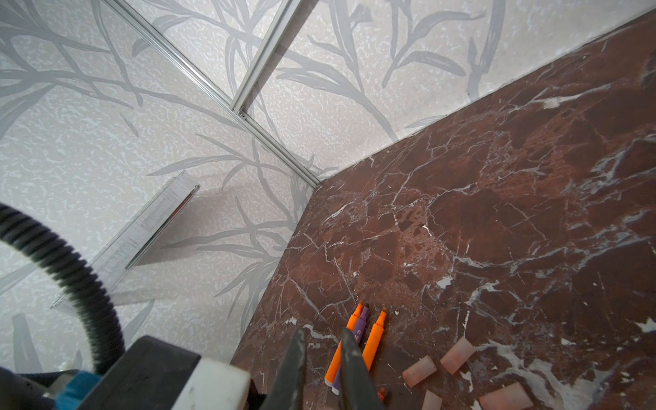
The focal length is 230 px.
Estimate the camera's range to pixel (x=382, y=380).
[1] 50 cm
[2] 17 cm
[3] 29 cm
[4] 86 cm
3
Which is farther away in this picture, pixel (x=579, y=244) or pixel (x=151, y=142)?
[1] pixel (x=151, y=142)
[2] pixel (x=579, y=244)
1
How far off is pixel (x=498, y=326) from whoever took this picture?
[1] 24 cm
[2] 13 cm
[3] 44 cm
1
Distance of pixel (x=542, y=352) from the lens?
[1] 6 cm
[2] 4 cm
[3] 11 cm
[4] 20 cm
4
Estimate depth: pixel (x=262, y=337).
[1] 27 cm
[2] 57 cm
2
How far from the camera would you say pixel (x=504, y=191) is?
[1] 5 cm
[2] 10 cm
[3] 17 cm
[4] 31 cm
4
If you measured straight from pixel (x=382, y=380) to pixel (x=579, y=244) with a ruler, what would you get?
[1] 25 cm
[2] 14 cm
1
